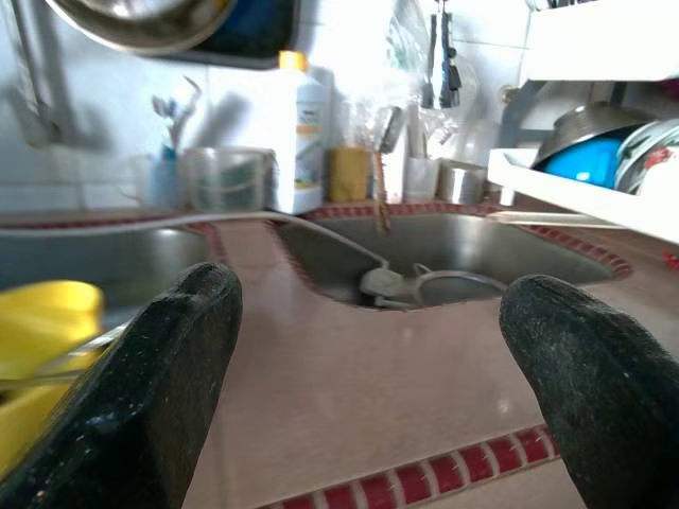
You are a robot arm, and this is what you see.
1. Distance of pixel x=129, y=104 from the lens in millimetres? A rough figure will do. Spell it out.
six hundred five millimetres
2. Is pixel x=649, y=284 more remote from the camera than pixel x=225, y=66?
no
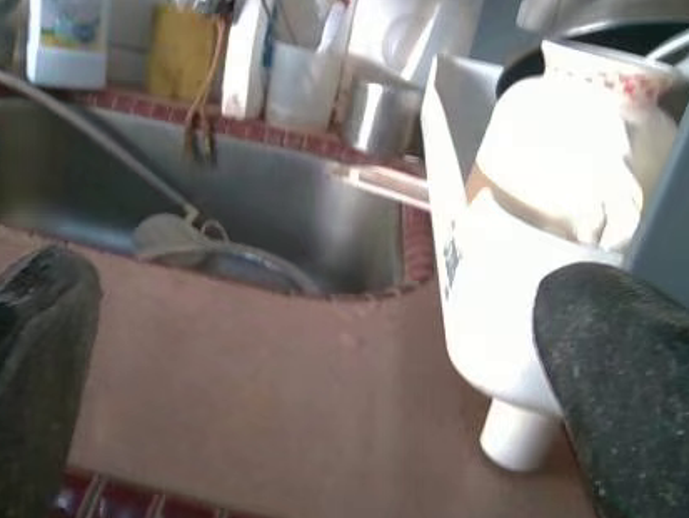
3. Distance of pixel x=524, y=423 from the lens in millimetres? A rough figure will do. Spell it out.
two hundred thirty-six millimetres
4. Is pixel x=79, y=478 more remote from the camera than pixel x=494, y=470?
no
